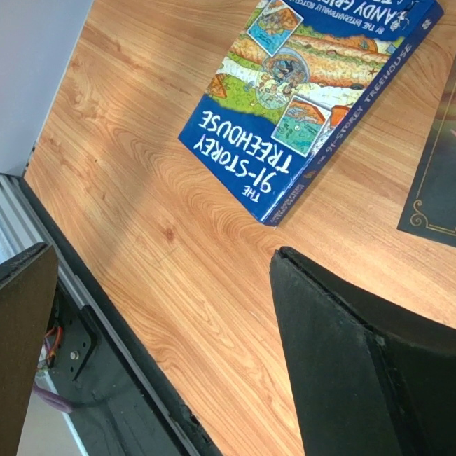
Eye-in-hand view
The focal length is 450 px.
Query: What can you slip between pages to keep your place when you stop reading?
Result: A bookmark
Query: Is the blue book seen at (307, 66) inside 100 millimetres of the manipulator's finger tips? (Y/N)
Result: N
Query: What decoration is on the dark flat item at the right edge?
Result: It has a thin gold border line with a curly flourish at the corner.
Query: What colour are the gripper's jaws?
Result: They are black or very dark.
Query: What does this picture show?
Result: A book called The 91-Storey Treehouse lies on a wood-look surface beside a dark flat item, with dark gripper jaws at the bottom of the view.
